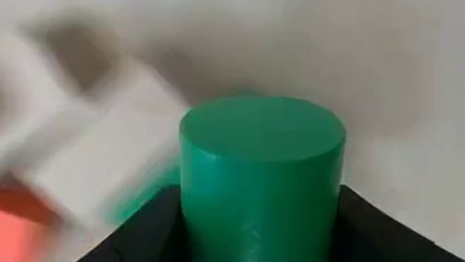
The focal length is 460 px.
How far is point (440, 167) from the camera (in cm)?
17.0
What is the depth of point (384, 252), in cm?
7.1
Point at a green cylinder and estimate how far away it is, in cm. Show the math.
Pixel: (259, 141)
Endpoints: (189, 238), (330, 238)
Size in the image = 330 - 189 = 141 px
True size: about 2.5 cm
Depth = focal length * true size / size in the image = 460 * 2.5 / 141 = 8.2 cm
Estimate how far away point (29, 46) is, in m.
0.145
